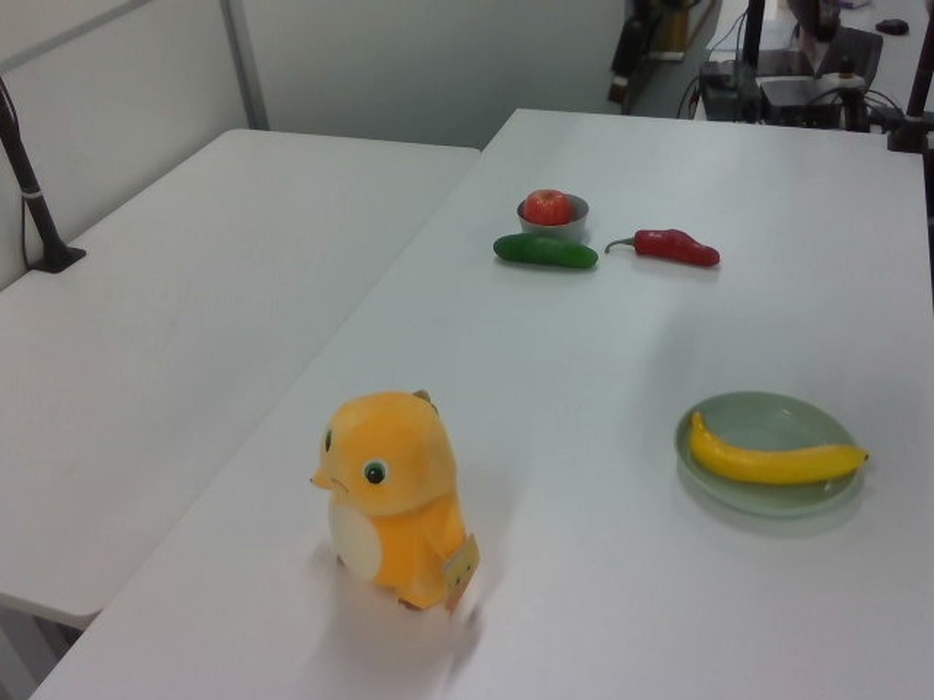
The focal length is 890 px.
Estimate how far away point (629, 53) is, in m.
1.04
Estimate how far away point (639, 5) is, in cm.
103.5
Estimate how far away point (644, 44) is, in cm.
107.4
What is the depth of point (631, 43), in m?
1.03
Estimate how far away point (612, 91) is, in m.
1.09
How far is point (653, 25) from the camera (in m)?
1.06
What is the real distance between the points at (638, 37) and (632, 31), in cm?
0.9
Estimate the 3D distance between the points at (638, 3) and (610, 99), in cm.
11.7
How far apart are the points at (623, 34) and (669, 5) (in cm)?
6.3
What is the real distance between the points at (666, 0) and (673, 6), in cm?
1.4
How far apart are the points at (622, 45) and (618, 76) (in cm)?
4.5
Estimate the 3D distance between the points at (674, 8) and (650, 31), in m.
0.04
